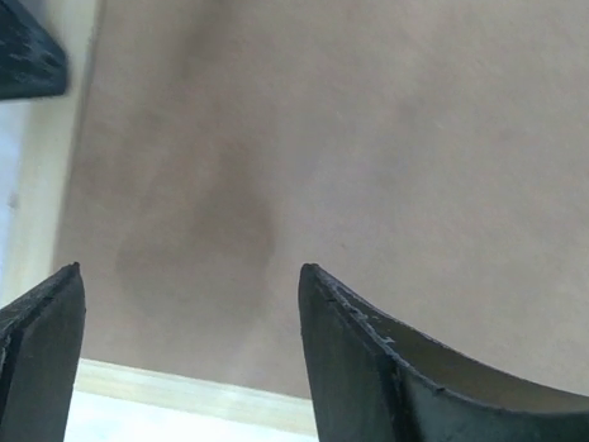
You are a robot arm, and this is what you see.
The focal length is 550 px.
Question: What is the depth value of pixel (428, 371)? In centimeters, please.
Answer: 8.4

Question: Distance from the backing board at (428, 81) to pixel (66, 174)? In centimeters, please.
Answer: 11.9

Question: Less than 7 cm between the lens and pixel (66, 174)? (Y/N)
Answer: N

Question: Is the gap between the camera and the backing board at (428, 81) smaller than 8 cm? (Y/N)
Answer: N

Question: distance pixel (428, 371) and pixel (245, 260)
In centimeters, please.
Answer: 11.1

Question: Please estimate how far pixel (473, 127) lies from pixel (255, 129). In centimeters, please.
Answer: 7.0

